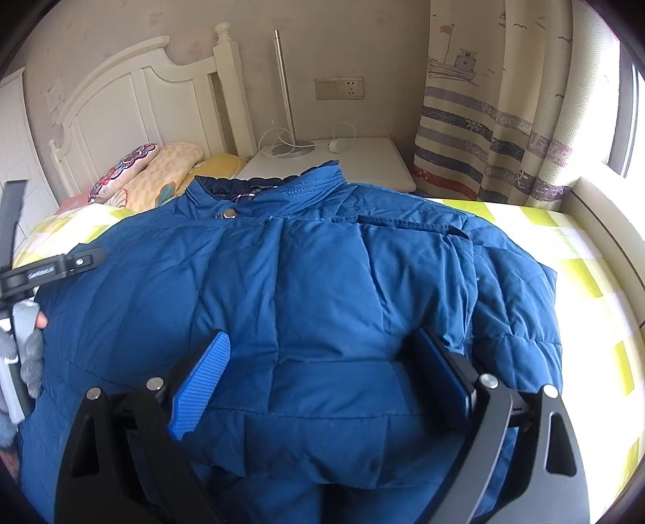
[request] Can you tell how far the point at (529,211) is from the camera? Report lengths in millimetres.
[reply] Around 233 mm
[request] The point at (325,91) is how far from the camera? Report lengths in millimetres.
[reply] Around 736 mm
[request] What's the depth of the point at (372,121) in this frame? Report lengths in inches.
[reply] Around 31.7 in
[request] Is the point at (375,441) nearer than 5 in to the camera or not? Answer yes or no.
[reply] Yes
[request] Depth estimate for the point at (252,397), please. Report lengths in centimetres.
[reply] Around 8.9 cm
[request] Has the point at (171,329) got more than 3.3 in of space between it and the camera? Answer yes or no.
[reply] Yes
